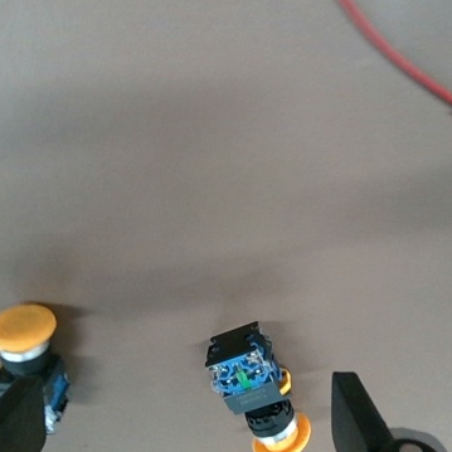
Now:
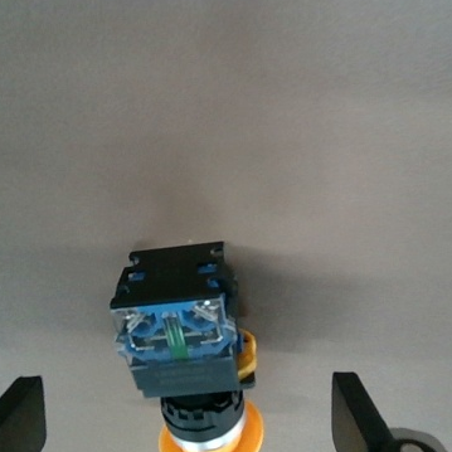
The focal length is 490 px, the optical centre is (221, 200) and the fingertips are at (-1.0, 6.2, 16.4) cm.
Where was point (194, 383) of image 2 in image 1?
[258, 400]
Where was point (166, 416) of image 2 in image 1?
[249, 424]
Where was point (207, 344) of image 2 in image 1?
[258, 376]
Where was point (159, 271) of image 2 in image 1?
[226, 343]
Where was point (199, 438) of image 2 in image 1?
[270, 434]
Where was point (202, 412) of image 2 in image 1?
[267, 417]
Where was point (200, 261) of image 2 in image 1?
[246, 334]
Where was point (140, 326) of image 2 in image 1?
[222, 374]
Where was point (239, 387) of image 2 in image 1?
[283, 397]
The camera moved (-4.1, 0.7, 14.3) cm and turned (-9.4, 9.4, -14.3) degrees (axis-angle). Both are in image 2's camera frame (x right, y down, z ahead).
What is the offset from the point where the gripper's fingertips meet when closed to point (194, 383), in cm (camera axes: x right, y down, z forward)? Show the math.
Same point in image 1: (258, 400)
Lens distortion: small
Without the rotation = (258, 400) rotated by (9.4, -9.4, 14.3) degrees = (139, 306)
Parallax in y = 306 - 383 = -77 px
Pixels from centre = 306 - 200 = 106 px
Depth = (focal length * move down - pixels from centre * move ahead) / parallax = (490 * 0.7 - 106 * 14.3) / (-77) = (343 - 1515.8) / (-77) = -1172.8 / (-77) = 15.2 cm
Right of the camera = (x - centre x) * depth / focal length = (194 - 221) * 15.2 / 490 = -0.8 cm
Down from the camera = (y - centre y) * depth / focal length = (383 - 200) * 15.2 / 490 = 5.7 cm
Offset = (right, down, depth) - fingertips = (-0.8, 5.7, 15.2) - (-1.0, 6.2, 16.4) = (0.2, -0.5, -1.2) cm
Between the fingers? yes
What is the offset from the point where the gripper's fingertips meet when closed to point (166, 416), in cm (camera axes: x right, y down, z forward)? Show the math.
Same point in image 1: (249, 424)
Lens distortion: small
Without the rotation = (249, 424) rotated by (9.4, -9.4, 14.3) degrees = (126, 326)
Parallax in y = 326 - 416 = -90 px
Pixels from centre = 326 - 200 = 126 px
Depth = (focal length * move down - pixels from centre * move ahead) / parallax = (490 * 0.7 - 126 * 14.3) / (-90) = (343 - 1801.8) / (-90) = -1458.8 / (-90) = 16.2 cm
Right of the camera = (x - centre x) * depth / focal length = (166 - 221) * 16.2 / 490 = -1.8 cm
Down from the camera = (y - centre y) * depth / focal length = (416 - 200) * 16.2 / 490 = 7.1 cm
Offset = (right, down, depth) - fingertips = (-1.8, 7.1, 16.2) - (-1.0, 6.2, 16.4) = (-0.8, 0.9, -0.2) cm
Between the fingers? yes
